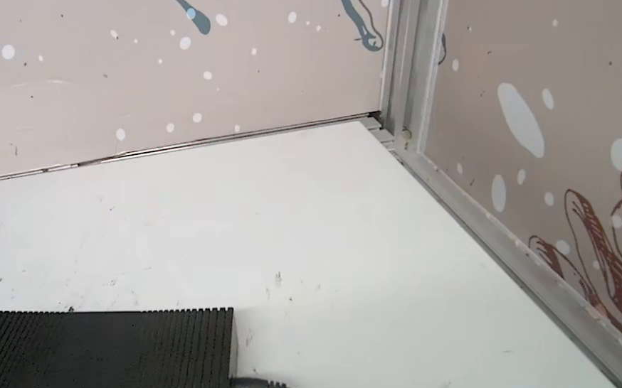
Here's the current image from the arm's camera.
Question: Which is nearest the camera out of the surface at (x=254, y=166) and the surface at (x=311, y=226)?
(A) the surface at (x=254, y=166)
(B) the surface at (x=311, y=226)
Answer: (B)

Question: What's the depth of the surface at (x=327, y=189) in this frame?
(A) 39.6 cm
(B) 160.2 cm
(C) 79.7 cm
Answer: (A)

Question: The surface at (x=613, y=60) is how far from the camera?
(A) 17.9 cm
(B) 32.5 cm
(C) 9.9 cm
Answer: (B)

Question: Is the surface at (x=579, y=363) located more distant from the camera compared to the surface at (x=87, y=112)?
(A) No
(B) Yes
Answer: (A)

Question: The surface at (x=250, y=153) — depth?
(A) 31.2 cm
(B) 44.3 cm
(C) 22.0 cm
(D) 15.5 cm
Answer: (B)

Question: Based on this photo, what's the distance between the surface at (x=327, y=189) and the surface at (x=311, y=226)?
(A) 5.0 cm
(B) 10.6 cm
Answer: (A)

